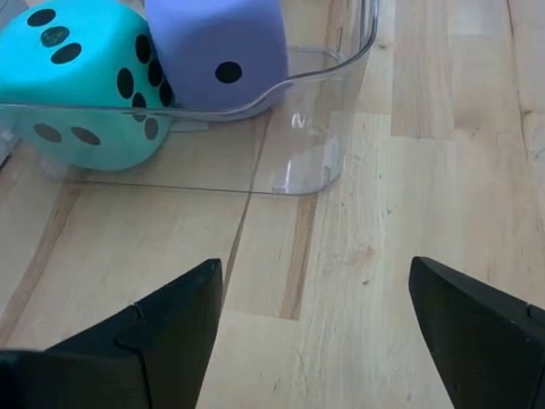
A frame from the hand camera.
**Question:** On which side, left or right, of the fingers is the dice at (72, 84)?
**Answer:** left

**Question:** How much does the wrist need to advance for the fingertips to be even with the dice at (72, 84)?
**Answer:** 0.108 meters

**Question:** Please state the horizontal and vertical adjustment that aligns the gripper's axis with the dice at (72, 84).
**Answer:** left by 0.124 meters, up by 0.051 meters

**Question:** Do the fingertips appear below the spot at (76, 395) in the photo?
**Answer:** no

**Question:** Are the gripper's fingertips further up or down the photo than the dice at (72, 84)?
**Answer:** down

